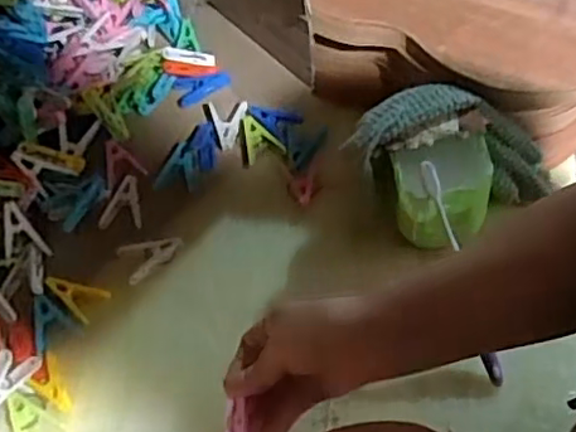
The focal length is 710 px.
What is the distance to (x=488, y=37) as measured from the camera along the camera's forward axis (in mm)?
619

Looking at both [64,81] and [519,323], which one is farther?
[64,81]

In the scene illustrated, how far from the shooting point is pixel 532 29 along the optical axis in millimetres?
619

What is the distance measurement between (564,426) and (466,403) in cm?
7.9

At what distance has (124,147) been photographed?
73.1 cm

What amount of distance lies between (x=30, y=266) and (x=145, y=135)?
0.578ft

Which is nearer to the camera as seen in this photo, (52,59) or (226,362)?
(226,362)

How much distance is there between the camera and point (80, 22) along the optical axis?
0.770m

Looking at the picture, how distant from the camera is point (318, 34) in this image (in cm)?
66.1

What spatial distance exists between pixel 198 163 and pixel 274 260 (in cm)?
12.6

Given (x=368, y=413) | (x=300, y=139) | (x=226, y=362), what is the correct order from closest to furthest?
(x=368, y=413) → (x=226, y=362) → (x=300, y=139)

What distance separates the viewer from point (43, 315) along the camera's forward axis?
0.630 metres

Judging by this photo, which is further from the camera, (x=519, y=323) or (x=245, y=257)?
(x=245, y=257)

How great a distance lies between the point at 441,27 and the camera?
0.628 metres

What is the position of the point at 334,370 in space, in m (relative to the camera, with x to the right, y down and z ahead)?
(0.032, 0.102, 0.466)

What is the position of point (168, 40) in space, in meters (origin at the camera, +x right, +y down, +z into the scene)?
(-0.124, -0.188, 0.812)

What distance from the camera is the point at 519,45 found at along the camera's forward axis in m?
0.605

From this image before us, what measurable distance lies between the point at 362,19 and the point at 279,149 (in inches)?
5.73

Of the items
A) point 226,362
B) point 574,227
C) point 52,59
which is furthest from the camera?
point 52,59

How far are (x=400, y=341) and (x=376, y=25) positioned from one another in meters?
0.311

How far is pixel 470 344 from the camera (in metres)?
0.452

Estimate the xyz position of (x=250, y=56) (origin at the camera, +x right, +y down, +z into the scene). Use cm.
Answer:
(-3.5, -16.4, 76.1)

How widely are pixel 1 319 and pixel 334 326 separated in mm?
315
